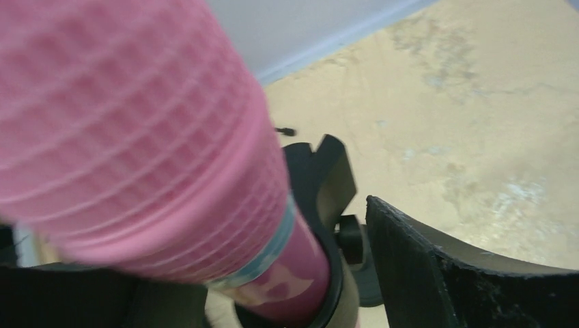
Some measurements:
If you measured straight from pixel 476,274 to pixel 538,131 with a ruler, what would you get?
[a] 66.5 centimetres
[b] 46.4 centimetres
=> [b]
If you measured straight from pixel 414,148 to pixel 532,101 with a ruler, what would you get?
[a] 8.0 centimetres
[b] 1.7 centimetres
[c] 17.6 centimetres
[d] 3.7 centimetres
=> [c]
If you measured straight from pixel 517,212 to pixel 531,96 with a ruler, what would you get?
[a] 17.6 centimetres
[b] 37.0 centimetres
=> [a]
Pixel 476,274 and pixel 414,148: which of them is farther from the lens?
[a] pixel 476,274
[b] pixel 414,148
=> [b]
